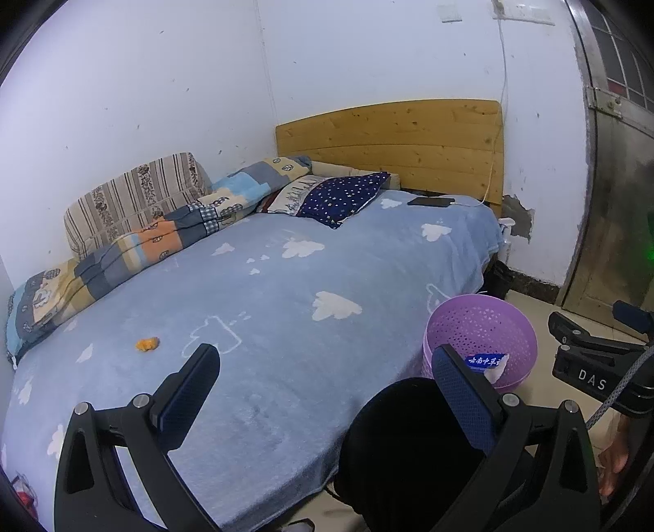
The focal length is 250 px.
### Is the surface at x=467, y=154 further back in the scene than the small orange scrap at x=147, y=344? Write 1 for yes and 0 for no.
1

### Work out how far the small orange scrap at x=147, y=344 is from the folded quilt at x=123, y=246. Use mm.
601 mm

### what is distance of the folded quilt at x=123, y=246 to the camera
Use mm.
757 mm

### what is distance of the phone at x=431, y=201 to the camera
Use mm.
789 mm

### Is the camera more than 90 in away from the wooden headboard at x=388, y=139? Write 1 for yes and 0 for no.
0

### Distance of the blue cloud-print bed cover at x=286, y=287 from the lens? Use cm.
56.2 cm

